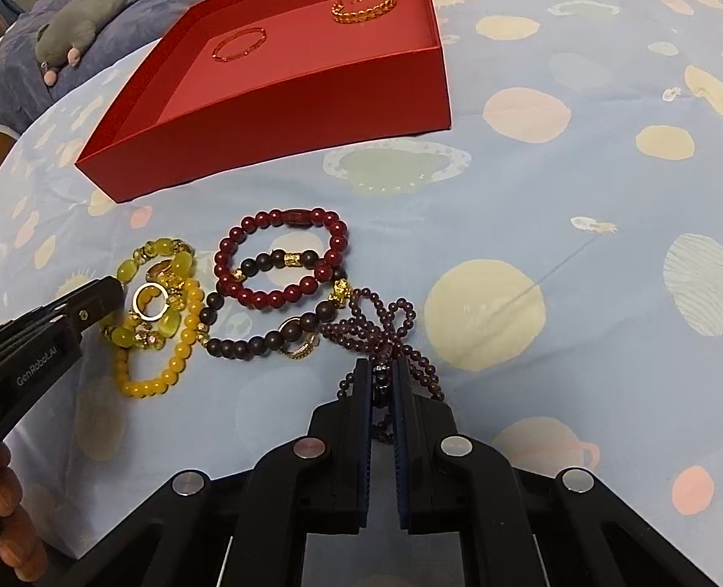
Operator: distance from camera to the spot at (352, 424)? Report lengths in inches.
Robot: Roughly 3.5 inches.
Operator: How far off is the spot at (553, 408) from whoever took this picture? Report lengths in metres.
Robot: Roughly 0.119 metres.
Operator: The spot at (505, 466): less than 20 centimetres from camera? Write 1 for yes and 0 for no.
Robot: 1
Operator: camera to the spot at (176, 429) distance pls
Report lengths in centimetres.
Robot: Roughly 15.5 centimetres.
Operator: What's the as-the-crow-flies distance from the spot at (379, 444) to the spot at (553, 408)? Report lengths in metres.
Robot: Roughly 0.062 metres.
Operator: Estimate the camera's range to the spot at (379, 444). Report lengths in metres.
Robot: Roughly 0.132 metres.
